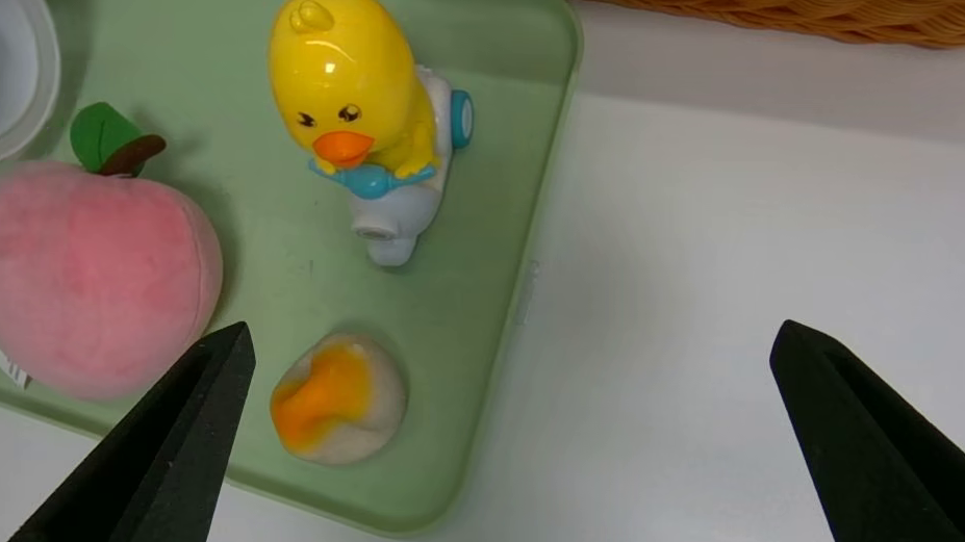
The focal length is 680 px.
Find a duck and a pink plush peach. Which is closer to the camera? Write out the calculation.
Duck: at (347, 88), depth ≈ 22.8 cm
Pink plush peach: at (87, 250), depth ≈ 27.8 cm
Comparison: 22.8 < 27.8
Answer: duck
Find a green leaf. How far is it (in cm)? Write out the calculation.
Location: (101, 130)
Endpoints: (80, 110), (114, 151)
Apparent size = √((114 − 80)² + (151 − 110)²) = 53 px
Physical size ≈ 2.7 cm
Depth = focal length × physical size / apparent size = 680 × 2.7 / 53 = 34.6 cm
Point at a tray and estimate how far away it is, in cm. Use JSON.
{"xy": [161, 54], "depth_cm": 38.2}
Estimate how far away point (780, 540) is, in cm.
28.3
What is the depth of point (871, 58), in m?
0.298
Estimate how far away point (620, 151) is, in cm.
31.9
